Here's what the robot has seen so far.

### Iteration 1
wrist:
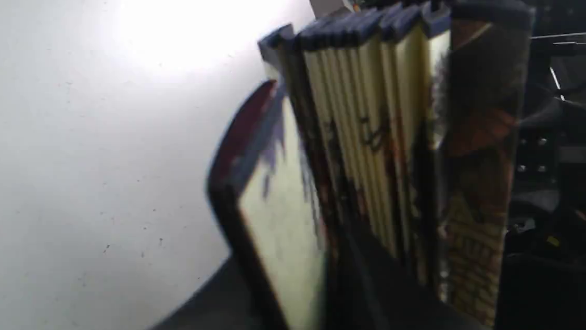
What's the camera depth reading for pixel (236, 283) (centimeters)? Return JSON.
{"answer_cm": 8.5}
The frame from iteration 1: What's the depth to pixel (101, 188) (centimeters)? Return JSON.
{"answer_cm": 21.4}

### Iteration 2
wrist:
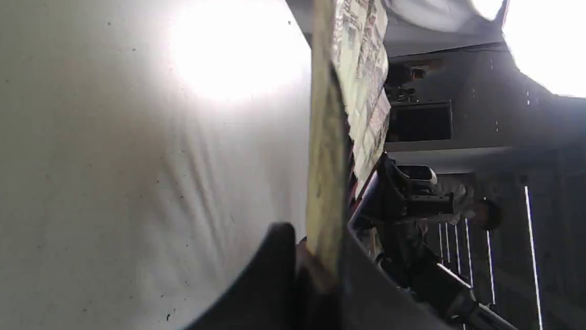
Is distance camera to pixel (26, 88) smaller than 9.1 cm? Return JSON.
{"answer": false}

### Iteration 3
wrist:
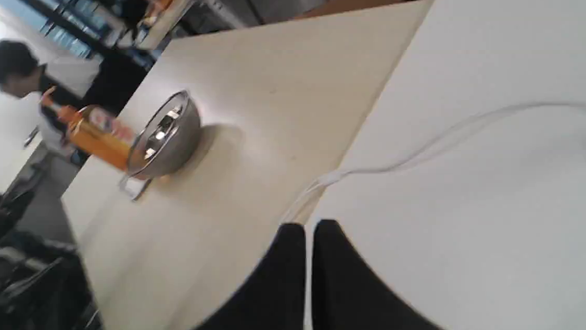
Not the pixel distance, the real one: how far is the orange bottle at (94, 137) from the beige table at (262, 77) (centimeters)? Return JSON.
{"answer_cm": 43.6}

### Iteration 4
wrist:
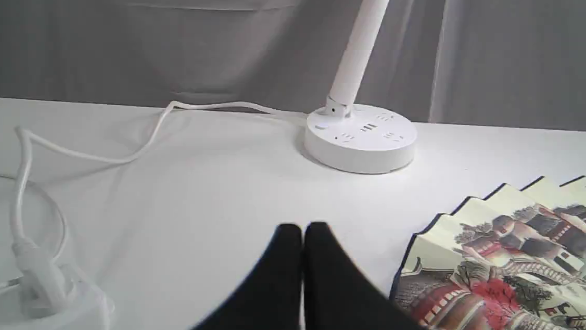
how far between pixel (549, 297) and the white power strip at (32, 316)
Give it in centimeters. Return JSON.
{"answer_cm": 38.8}
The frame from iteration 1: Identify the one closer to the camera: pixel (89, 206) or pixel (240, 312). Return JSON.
{"answer": "pixel (240, 312)"}
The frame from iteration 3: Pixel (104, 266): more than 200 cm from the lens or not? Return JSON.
{"answer": false}
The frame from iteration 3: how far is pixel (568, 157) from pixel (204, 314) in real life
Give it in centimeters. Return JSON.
{"answer_cm": 52.5}
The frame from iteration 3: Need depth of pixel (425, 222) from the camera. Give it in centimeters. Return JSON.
{"answer_cm": 49.4}
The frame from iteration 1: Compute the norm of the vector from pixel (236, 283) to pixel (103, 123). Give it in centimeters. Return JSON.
{"answer_cm": 17.1}
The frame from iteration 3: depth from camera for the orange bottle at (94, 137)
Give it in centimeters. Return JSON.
{"answer_cm": 113.9}
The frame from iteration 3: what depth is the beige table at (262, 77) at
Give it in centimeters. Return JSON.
{"answer_cm": 105.2}
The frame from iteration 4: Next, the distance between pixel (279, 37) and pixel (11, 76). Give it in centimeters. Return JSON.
{"answer_cm": 87.7}
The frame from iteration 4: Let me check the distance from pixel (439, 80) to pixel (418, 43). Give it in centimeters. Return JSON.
{"answer_cm": 12.5}
